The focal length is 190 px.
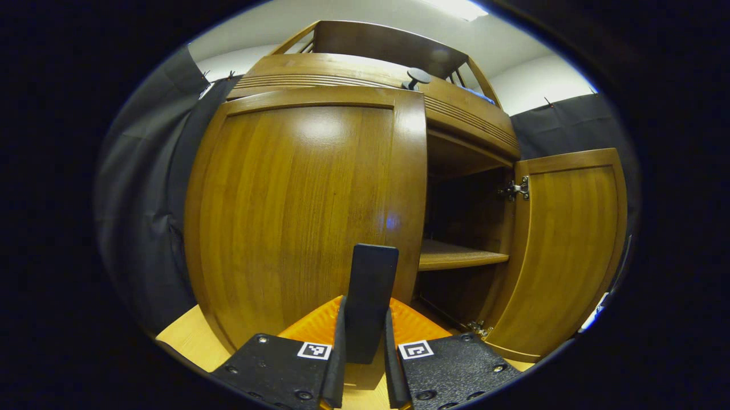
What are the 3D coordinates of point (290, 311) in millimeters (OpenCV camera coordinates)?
(-78, 126, 155)

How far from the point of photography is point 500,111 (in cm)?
27.0

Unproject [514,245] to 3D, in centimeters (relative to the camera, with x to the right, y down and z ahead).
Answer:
(30.5, 8.7, 26.9)

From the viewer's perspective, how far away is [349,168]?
166 millimetres

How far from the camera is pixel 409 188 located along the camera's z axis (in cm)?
15.9

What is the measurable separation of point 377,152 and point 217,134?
0.209 m

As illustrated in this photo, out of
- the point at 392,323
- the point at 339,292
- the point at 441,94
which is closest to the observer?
the point at 392,323

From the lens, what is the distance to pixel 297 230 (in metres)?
0.159

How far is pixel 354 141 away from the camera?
16.4 cm

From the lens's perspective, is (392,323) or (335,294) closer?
(392,323)

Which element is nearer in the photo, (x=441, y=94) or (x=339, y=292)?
(x=339, y=292)

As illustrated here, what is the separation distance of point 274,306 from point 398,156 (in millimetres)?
221

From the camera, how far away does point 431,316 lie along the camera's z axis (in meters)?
0.444

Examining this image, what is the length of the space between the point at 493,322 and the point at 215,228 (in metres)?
0.551

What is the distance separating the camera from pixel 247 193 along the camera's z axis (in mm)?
162

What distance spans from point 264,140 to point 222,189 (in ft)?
0.266

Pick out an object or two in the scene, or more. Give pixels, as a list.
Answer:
- black door handle (369,302)

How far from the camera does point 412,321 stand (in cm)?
9.1
